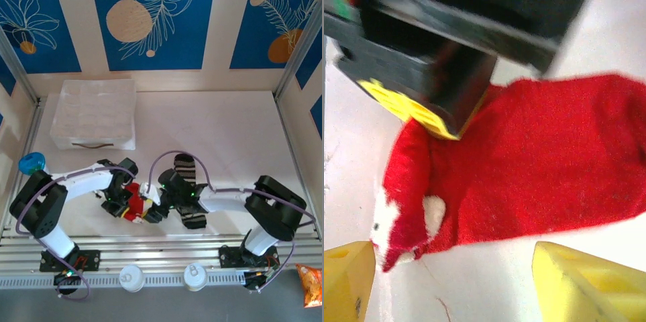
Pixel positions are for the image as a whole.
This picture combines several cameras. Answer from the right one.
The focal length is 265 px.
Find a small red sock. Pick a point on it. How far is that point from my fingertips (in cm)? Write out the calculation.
Where the fingertips would meet: pixel (454, 255), depth ≈ 9.4 cm
Small red sock: pixel (546, 154), depth ≈ 14.8 cm
Ahead = object depth - fingertip depth = 14.8 - 9.4 = 5.4 cm
Right of the fingertips ≈ 5.3 cm
Down from the fingertips ≈ -3.7 cm
Total distance = √(ahead² + right² + down²) = √(5.4² + 5.3² + (-3.7)²) = 8.4 cm
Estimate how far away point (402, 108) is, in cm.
12.0
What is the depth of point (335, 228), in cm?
15.4
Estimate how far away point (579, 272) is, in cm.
6.9
